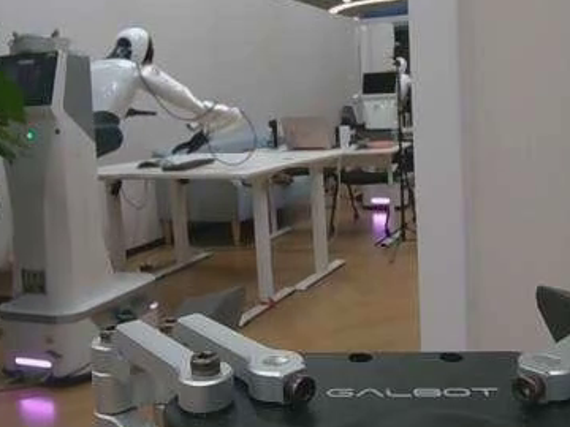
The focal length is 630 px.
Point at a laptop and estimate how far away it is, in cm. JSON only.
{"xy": [303, 132], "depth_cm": 444.7}
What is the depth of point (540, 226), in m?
0.656
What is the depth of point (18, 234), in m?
2.440
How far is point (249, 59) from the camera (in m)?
5.594
